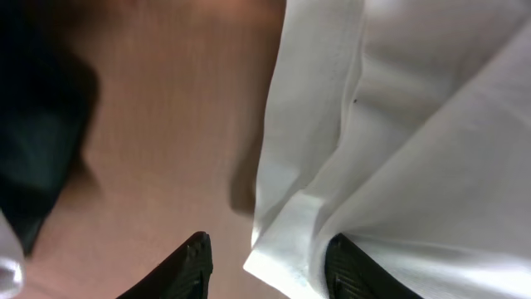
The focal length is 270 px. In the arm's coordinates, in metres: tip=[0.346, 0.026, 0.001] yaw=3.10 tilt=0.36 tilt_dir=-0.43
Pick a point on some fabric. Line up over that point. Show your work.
Fabric: pixel (395, 167)
Where the gripper would land: (268, 238)
Error right in the picture ≈ 0.038 m
Error up in the picture ≈ 0.033 m
Picture right, in the arm's axes = (cos(yaw), sin(yaw)) = (cos(3.10), sin(3.10)) = (-0.999, 0.042)
Picture up, in the arm's axes = (-sin(yaw), cos(yaw)) = (-0.042, -0.999)
Move = error right · picture right + error up · picture up = 0.038 · (-0.999, 0.042) + 0.033 · (-0.042, -0.999) = (-0.039, -0.031) m
Target = tip + move = (0.346, 0.026) + (-0.039, -0.031) = (0.307, -0.005) m
Length of the move = √((-0.039)² + (-0.031)²) = 0.050 m
Lined up already (within 0.02 m)? 0.050 ≥ 0.02, so no
